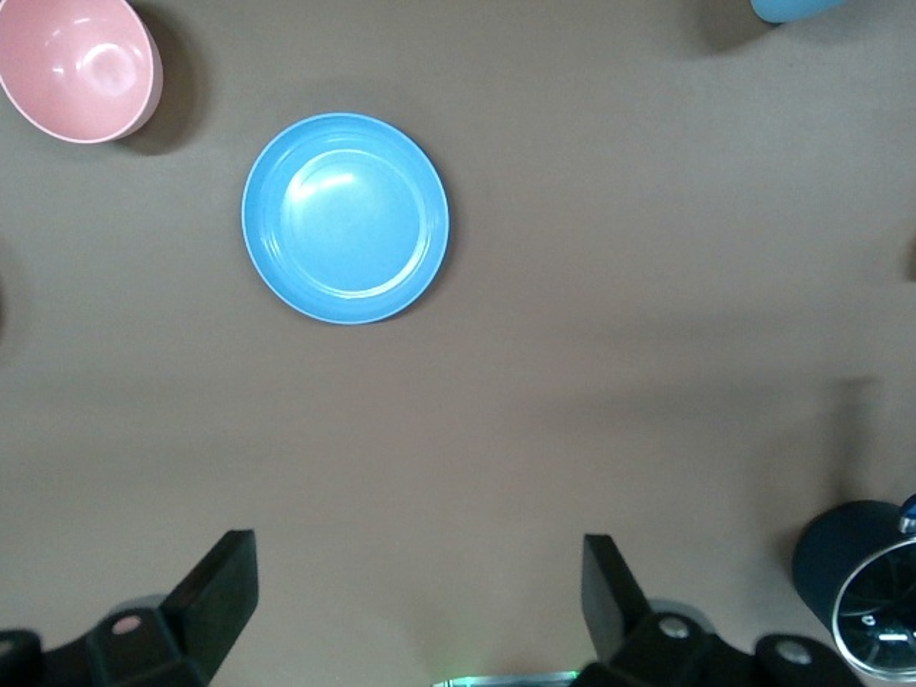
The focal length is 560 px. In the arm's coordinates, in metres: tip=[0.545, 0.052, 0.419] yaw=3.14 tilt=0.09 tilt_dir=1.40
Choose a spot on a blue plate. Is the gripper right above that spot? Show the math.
Blue plate: at (345, 208)
Spot straight below the gripper: (453, 320)
Offset right in the image ≈ -0.104 m
Offset up in the image ≈ 0.115 m
Image right, in the arm's axes = (cos(yaw), sin(yaw)) = (cos(3.14), sin(3.14)) = (-1.000, 0.002)
Image up, in the arm's axes = (-sin(yaw), cos(yaw)) = (-0.002, -1.000)
Move = offset right × image right + offset up × image up = -0.104 × (-1.000, 0.002) + 0.115 × (-0.002, -1.000) = (0.104, -0.115) m
New position = tip + move = (0.545, 0.052) + (0.104, -0.115) = (0.649, -0.063) m
Distance to move = √(0.104² + (-0.115)²) = 0.155 m
Lined up (within 0.02 m)? 0.155 ≥ 0.02, so no
